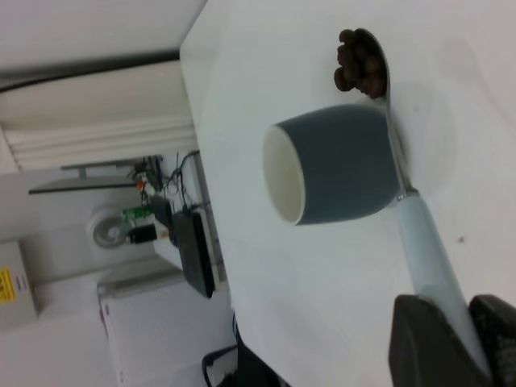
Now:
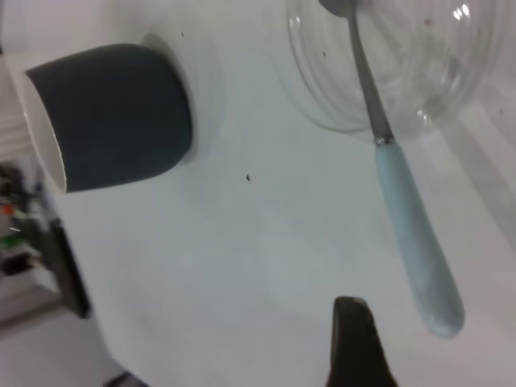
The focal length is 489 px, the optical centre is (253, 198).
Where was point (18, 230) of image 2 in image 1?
[148, 204]
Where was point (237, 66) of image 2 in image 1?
[478, 144]
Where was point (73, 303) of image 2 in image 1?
[200, 284]
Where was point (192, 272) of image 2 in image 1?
[366, 298]
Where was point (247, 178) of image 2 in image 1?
[461, 240]
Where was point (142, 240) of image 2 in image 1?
[310, 255]
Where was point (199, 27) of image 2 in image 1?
[440, 101]
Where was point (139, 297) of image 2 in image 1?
[293, 302]
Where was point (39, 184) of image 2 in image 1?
[180, 170]
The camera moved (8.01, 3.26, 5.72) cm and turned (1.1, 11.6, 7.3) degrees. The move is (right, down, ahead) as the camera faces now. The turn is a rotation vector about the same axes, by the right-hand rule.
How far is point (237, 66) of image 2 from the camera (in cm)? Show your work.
Same point in image 1: (478, 144)
Lens distortion: small
Corrected for the turn = (478, 144) rotated by (-1.1, -11.6, -7.3) degrees = (359, 137)
Parallax in x = 359 − 237 = 122 px
Pixels from centre = 359 − 253 = 106 px
Depth = (focal length × move right − pixels from centre × move ahead) ÷ parallax = (489 × 8.01 − 106 × 5.72) ÷ 122 = (3916.89 − 606.32) ÷ 122 = 3310.57 ÷ 122 = 27.1 cm
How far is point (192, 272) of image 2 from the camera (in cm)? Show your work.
Same point in image 1: (366, 298)
Lens distortion: small
Corrected for the turn = (366, 298) rotated by (-1.1, -11.6, -7.3) degrees = (278, 296)
Parallax in x = 278 − 192 = 86 px
Pixels from centre = 278 − 253 = 25 px
Depth = (focal length × move right − pixels from centre × move ahead) ÷ parallax = (489 × 8.01 − 25 × 5.72) ÷ 86 = (3916.89 − 143) ÷ 86 = 3773.89 ÷ 86 = 43.9 cm
